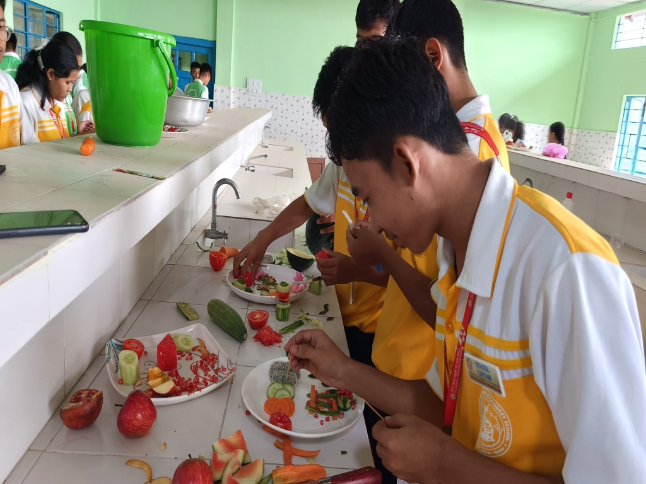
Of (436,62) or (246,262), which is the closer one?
(436,62)

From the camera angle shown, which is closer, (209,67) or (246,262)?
(246,262)

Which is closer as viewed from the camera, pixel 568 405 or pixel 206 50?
pixel 568 405

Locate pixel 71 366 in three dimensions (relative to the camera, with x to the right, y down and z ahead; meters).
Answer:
(-0.65, 0.32, 1.24)

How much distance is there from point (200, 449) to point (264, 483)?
0.58 ft

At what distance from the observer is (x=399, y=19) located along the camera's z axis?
1415mm

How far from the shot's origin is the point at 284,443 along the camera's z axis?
1.14 meters

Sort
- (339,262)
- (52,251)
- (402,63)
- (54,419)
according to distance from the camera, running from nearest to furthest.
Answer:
(52,251)
(402,63)
(54,419)
(339,262)

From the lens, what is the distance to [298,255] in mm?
2264

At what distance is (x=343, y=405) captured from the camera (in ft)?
4.22

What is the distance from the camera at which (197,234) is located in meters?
2.67

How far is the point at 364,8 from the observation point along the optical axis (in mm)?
1856

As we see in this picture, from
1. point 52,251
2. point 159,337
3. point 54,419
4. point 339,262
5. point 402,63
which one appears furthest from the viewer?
point 339,262

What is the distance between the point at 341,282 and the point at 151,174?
32.9 inches

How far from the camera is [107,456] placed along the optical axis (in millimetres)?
1022

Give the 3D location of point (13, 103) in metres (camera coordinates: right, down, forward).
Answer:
(-1.86, -0.83, 2.90)

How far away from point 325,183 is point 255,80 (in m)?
6.92

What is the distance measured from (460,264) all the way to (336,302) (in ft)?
3.60

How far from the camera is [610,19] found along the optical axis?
8422 mm

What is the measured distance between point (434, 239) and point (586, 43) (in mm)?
9533

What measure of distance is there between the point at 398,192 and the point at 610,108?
9409mm

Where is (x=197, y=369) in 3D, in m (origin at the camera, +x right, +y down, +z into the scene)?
(-0.35, 0.36, 1.35)

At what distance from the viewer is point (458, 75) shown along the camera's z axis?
134 cm
